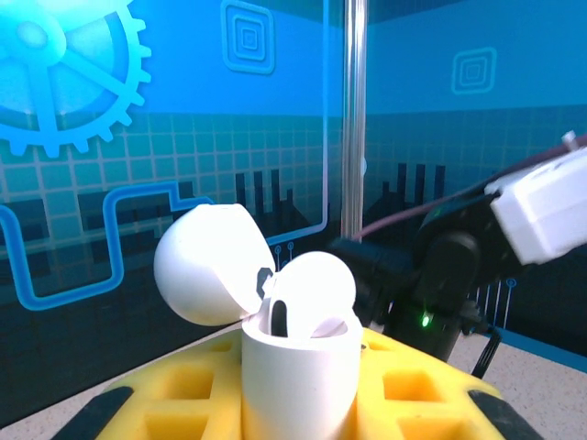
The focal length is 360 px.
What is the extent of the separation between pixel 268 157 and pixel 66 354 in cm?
46.7

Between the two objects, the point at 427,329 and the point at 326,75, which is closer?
the point at 427,329

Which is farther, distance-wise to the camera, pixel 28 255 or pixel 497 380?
pixel 497 380

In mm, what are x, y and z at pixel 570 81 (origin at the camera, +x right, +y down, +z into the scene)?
(432, -216, 551)

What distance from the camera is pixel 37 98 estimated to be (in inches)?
17.48

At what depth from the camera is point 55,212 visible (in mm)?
475

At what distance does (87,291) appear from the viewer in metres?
0.52

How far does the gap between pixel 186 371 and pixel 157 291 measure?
573 mm

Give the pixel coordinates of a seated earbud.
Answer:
[313,291]

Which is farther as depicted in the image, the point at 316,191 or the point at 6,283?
the point at 316,191

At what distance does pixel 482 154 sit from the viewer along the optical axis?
66.1cm

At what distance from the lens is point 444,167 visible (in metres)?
0.72

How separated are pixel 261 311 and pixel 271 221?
2.229 feet

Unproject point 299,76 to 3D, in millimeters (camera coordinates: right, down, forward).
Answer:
(12, -294, 733)

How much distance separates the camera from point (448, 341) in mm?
269

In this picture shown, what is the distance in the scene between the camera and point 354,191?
0.86m

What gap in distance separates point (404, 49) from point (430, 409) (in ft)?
2.66

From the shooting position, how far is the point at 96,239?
51.4cm
